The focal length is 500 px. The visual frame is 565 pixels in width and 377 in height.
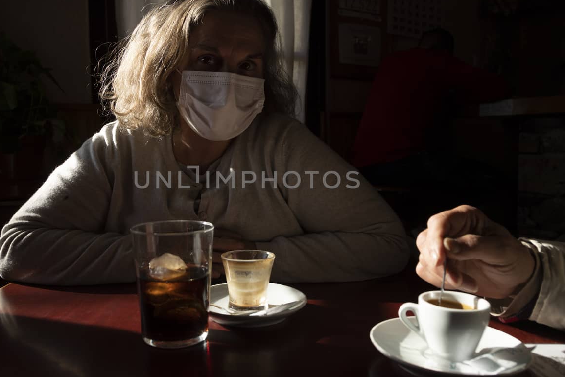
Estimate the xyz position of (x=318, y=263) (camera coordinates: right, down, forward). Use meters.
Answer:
(0.07, 0.15, 1.04)

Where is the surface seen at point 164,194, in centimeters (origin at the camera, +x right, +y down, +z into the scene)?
(-30, 1, 125)

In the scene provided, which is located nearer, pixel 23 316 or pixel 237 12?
pixel 23 316

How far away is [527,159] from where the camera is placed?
2.55 m

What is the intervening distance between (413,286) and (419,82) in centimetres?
233

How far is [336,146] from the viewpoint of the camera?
3.73 meters

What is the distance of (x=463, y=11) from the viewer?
448cm

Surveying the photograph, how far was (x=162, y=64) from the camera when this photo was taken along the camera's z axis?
1.33 m

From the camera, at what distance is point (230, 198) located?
1.24 meters

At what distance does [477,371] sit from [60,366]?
1.57 feet

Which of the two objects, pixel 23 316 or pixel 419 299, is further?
pixel 23 316

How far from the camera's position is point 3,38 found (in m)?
2.26

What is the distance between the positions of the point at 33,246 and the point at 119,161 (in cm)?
34

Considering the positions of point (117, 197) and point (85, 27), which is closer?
point (117, 197)

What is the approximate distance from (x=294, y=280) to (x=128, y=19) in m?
2.30

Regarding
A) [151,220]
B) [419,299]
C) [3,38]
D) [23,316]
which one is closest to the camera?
[419,299]

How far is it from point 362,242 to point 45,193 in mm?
730

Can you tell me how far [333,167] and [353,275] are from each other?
1.09ft

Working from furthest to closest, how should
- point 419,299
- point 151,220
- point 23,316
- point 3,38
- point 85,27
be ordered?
point 85,27 → point 3,38 → point 151,220 → point 23,316 → point 419,299

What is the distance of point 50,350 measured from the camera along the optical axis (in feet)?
2.06

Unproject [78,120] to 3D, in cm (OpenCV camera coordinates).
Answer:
(-112, -37, 268)

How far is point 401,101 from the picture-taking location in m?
3.06

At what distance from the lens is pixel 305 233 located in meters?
1.29
